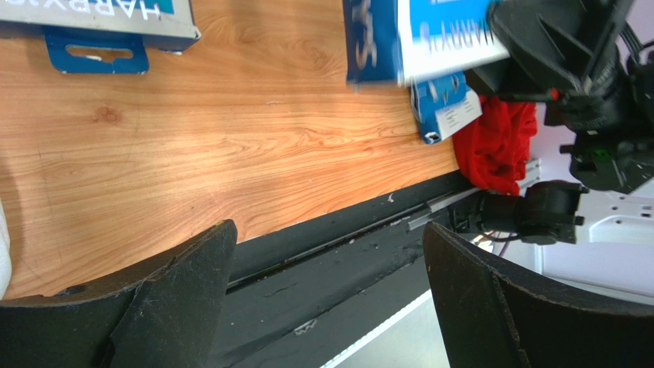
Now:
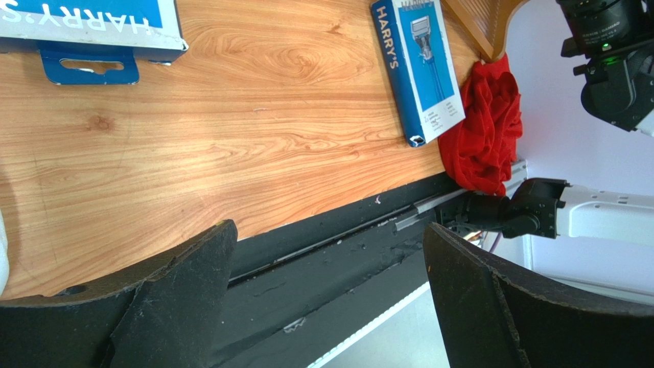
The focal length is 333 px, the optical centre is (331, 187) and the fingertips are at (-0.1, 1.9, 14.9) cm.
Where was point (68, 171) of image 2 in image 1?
[74, 165]
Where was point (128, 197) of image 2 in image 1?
[136, 192]
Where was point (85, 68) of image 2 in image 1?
[92, 55]
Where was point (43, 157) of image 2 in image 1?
[48, 150]
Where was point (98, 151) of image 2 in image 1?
[106, 144]
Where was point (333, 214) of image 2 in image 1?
[345, 213]
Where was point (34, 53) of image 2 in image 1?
[39, 38]
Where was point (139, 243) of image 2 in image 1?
[147, 241]
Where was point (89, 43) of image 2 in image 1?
[96, 29]
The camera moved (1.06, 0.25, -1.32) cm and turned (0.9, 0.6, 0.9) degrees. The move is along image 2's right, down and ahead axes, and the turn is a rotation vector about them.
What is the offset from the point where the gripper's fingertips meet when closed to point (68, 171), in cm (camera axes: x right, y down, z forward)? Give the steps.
Match in image 1: (74, 165)
Lens distortion: small
Corrected for the turn = (74, 165) rotated by (-0.9, -0.6, -0.9) degrees = (68, 174)
Parallax in y = 174 − 171 = 3 px, too small to triangulate
Depth ≈ 22.4 cm
Right of the camera ≈ -18.0 cm
Down from the camera ≈ -1.1 cm
From the fingertips = (right, down, depth) − fingertips = (-18.0, -1.1, 22.4) − (-0.1, 1.9, 14.9) = (-17.9, -3.0, 7.5) cm
Would the fingertips close on that exact spot? no
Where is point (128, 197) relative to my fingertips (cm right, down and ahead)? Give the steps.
Match in image 1: (136, 192)
Lens distortion: small
Corrected for the turn = (136, 192) rotated by (-0.9, -0.6, -0.9) degrees = (131, 200)
Parallax in x = 131 − 128 = 3 px, too small to triangulate
Depth ≈ 24.8 cm
Right of the camera ≈ -15.3 cm
Down from the camera ≈ 0.7 cm
From the fingertips = (right, down, depth) − fingertips = (-15.3, 0.7, 24.8) − (-0.1, 1.9, 14.9) = (-15.2, -1.2, 9.9) cm
Would the fingertips close on that exact spot? no
